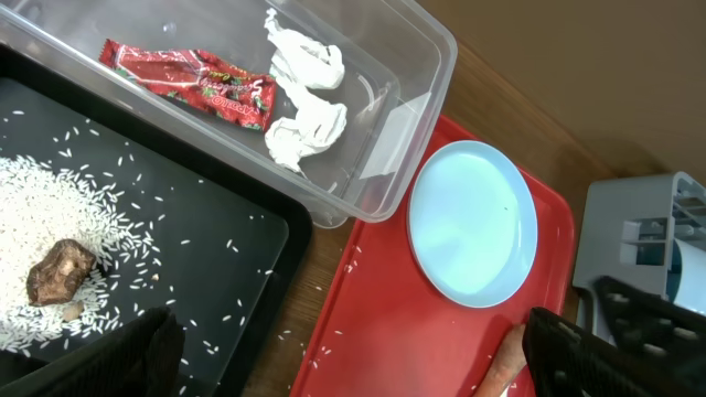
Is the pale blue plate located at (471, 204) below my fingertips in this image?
No.
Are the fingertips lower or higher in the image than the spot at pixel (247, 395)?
Higher.
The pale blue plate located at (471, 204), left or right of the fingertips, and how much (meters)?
0.138 m right.
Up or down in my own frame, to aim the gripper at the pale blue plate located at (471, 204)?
Down.
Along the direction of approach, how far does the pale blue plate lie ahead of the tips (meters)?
0.303 m.
